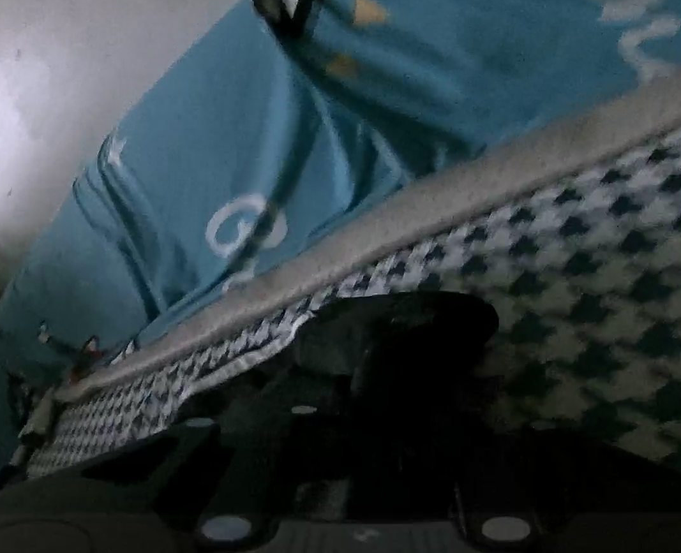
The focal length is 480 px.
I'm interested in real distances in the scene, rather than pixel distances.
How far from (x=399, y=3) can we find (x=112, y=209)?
0.940 ft

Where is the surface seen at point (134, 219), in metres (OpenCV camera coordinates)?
(-0.171, -0.048, 0.376)

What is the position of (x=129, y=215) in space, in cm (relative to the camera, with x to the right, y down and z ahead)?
(-17.5, -5.0, 37.5)

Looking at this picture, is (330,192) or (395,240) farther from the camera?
(330,192)

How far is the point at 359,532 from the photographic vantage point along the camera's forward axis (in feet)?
0.187

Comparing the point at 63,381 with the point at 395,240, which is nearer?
the point at 395,240

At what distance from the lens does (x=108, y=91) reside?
1.341ft

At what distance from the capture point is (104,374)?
47.2 cm

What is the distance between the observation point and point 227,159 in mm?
314

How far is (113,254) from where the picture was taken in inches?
16.13

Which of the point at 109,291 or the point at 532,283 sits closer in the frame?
the point at 532,283

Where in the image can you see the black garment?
[401, 326]

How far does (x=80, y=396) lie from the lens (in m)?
0.514

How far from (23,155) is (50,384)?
340mm

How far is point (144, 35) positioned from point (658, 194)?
40.3 centimetres

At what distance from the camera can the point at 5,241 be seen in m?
0.612

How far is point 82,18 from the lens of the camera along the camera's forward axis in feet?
1.179

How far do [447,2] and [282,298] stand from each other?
0.201 metres
